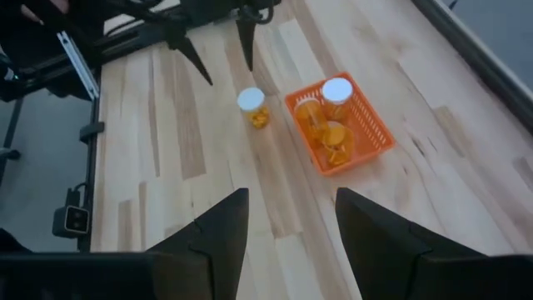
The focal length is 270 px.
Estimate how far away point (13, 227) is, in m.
1.571
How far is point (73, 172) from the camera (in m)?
1.657
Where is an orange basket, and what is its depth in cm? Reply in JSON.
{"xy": [375, 140], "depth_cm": 41.0}
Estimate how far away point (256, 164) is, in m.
0.464
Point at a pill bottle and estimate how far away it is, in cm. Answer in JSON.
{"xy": [251, 100], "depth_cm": 44.5}
